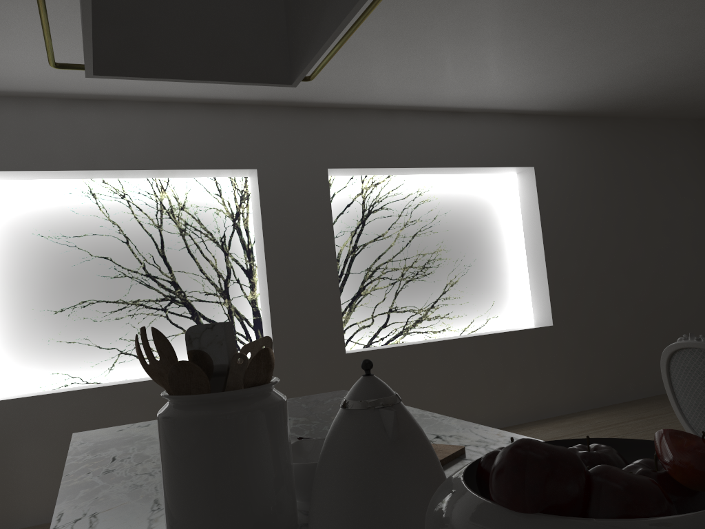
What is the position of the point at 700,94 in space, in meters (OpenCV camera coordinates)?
(2.74, -1.34, 4.81)

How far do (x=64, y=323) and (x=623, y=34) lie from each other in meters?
3.74

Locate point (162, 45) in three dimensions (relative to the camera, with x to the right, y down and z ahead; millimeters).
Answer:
(-363, -418, 1163)

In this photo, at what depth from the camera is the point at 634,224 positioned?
5.20m

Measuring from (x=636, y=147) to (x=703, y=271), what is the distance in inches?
50.4

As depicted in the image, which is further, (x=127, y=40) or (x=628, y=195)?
(x=628, y=195)

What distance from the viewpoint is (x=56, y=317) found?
3.81 m

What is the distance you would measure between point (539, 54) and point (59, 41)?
2599mm

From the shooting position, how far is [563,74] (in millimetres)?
4009

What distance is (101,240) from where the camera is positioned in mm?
3950

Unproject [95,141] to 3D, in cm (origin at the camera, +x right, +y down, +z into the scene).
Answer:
(-152, -73, 361)

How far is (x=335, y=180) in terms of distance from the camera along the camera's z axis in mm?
4622

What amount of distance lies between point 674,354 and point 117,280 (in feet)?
10.7

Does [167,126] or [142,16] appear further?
[167,126]

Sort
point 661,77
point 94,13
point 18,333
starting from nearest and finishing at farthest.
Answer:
point 94,13 < point 18,333 < point 661,77

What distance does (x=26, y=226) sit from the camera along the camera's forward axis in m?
3.79

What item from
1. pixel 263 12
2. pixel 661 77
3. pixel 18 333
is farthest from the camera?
pixel 661 77

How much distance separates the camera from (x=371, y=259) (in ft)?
15.3

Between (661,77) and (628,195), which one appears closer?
(661,77)

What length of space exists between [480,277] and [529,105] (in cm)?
141

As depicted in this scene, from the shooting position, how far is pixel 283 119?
4.07 metres

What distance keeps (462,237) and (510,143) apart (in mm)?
829

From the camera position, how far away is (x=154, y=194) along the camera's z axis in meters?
4.11
